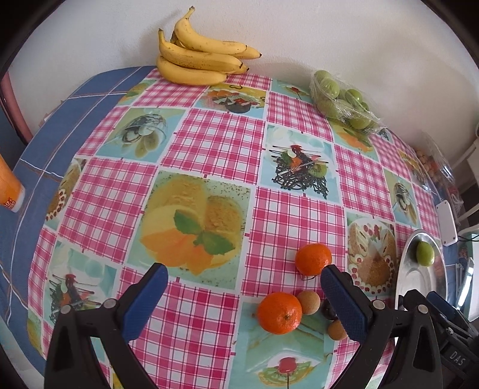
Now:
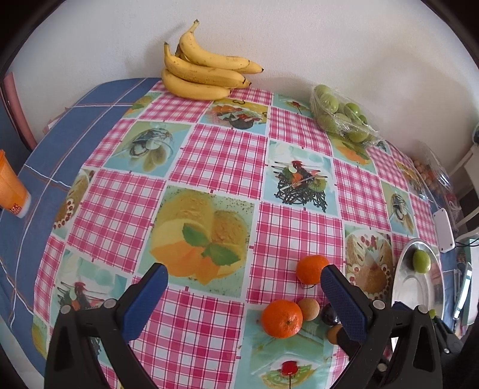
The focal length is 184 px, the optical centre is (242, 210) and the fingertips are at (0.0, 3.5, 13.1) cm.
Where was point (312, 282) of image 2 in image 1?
[313, 273]
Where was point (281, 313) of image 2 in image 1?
[278, 307]
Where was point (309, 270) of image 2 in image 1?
[309, 260]
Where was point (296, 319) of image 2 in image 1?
[295, 314]
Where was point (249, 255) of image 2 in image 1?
[245, 244]
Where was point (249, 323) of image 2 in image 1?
[244, 317]
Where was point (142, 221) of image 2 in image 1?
[133, 209]
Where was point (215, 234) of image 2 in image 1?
[209, 221]
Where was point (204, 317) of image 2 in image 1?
[196, 310]
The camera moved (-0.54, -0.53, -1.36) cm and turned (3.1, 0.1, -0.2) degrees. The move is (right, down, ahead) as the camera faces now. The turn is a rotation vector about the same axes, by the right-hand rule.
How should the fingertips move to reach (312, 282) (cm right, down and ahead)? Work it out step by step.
Same point in image 1: (313, 273)
Lens distortion: too large to triangulate
Estimated depth ≈ 16.8 cm
Right of the camera ≈ 7.1 cm
Down from the camera ≈ 7.3 cm
From the fingertips = (right, down, depth) - fingertips = (7.1, 7.3, 16.8) - (0.0, 3.5, 13.1) = (7.1, 3.8, 3.7) cm
Between the fingers? no
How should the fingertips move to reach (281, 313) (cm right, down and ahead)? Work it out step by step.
Same point in image 1: (278, 307)
Lens distortion: too large to triangulate
Estimated depth ≈ 14.3 cm
Right of the camera ≈ 3.4 cm
Down from the camera ≈ 9.1 cm
From the fingertips = (right, down, depth) - fingertips = (3.4, 9.1, 14.3) - (0.0, 3.5, 13.1) = (3.4, 5.6, 1.2) cm
Between the fingers? no
